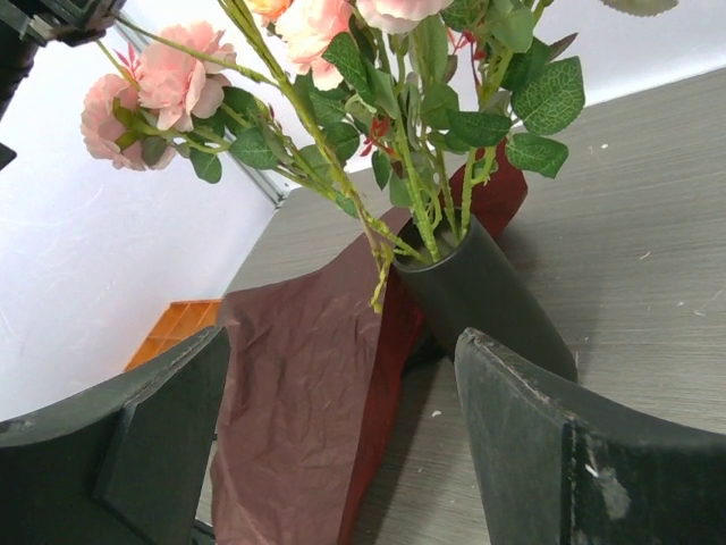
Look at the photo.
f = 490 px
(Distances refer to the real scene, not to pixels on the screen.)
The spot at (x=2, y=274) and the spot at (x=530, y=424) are 94.6cm apart.
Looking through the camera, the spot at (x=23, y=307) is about 81.4cm away.
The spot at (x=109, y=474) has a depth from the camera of 7.5cm.
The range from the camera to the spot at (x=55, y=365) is 84.6cm.
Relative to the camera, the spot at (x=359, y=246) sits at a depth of 82.8cm.
